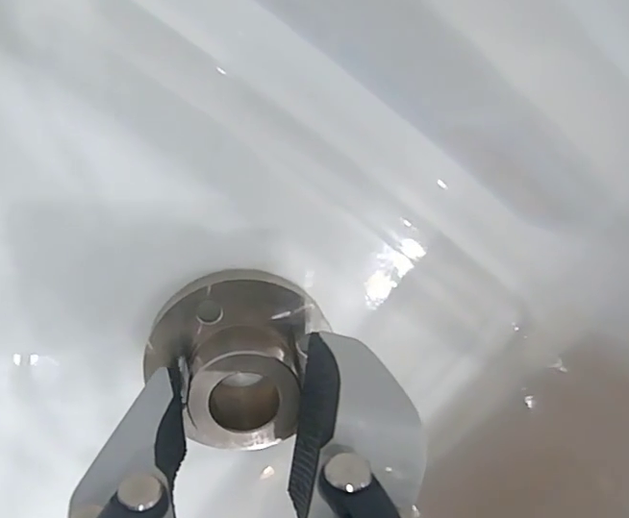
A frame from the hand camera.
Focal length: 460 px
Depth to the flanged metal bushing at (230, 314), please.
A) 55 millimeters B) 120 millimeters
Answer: B) 120 millimeters
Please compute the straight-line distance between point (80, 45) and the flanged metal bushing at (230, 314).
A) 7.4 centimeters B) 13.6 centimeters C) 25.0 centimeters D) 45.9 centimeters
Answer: A) 7.4 centimeters
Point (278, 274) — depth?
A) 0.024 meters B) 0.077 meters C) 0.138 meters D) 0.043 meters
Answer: C) 0.138 meters
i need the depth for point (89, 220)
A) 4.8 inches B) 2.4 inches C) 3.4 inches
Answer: A) 4.8 inches
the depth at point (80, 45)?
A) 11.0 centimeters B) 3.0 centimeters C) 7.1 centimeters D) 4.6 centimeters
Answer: A) 11.0 centimeters
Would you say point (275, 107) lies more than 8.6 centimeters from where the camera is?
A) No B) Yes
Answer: B) Yes
